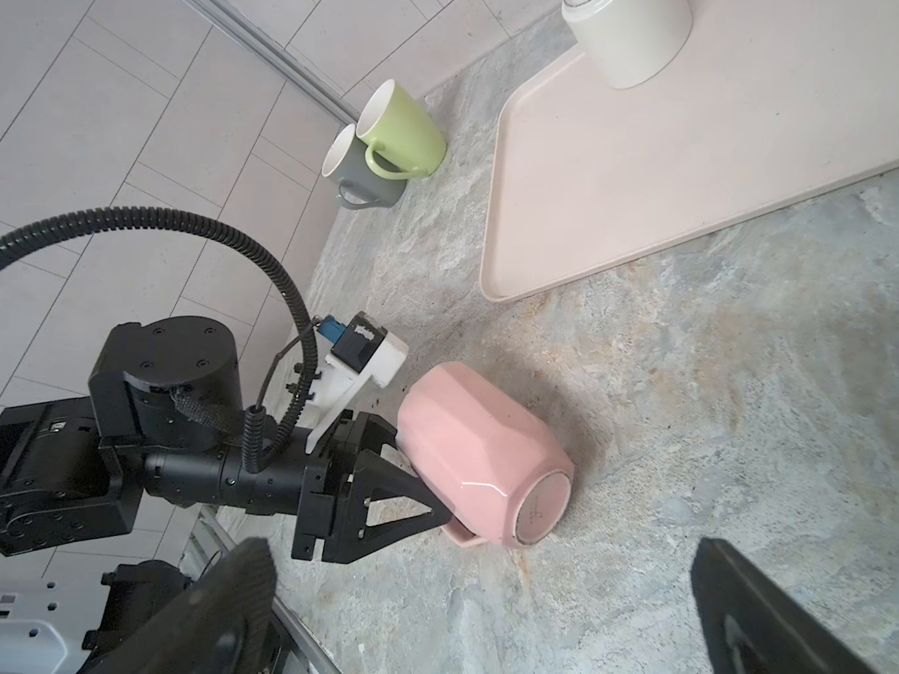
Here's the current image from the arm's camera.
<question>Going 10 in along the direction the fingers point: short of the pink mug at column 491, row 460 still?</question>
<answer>no</answer>
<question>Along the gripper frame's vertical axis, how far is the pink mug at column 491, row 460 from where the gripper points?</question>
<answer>down: 4.3 in</answer>
